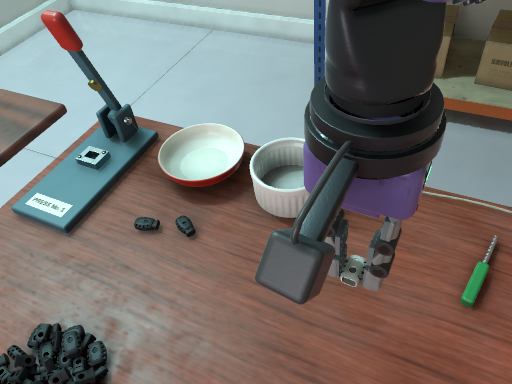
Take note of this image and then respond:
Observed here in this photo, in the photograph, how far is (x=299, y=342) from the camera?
40.0 cm

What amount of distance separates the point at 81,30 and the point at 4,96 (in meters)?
1.702

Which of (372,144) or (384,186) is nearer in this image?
(372,144)

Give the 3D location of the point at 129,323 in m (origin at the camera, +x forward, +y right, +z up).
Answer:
(0.430, -0.122, -0.127)

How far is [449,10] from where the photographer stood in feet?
4.821

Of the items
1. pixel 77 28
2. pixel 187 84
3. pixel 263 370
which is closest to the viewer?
pixel 263 370

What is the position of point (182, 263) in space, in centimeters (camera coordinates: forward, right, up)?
(47.3, -7.8, -7.6)

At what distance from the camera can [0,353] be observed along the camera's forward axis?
421mm

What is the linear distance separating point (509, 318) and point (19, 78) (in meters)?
2.085

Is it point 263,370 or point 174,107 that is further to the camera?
point 174,107

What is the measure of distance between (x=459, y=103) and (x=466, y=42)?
14.42 inches

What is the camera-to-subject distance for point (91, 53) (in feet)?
6.698

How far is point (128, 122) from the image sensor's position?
0.594m

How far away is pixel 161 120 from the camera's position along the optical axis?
5.319 ft

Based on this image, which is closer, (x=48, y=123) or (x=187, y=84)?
(x=48, y=123)

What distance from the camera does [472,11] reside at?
1.557 metres

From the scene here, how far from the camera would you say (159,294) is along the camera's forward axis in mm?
449

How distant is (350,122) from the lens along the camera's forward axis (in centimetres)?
20.5

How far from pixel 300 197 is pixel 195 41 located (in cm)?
172.6

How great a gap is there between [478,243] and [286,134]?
1.077 m

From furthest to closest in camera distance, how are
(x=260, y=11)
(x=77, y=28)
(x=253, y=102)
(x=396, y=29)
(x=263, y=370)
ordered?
(x=77, y=28) → (x=260, y=11) → (x=253, y=102) → (x=263, y=370) → (x=396, y=29)

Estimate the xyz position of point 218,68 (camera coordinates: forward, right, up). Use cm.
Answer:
(183.9, -15.5, 51.1)

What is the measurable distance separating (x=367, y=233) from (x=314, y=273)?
32.0 cm
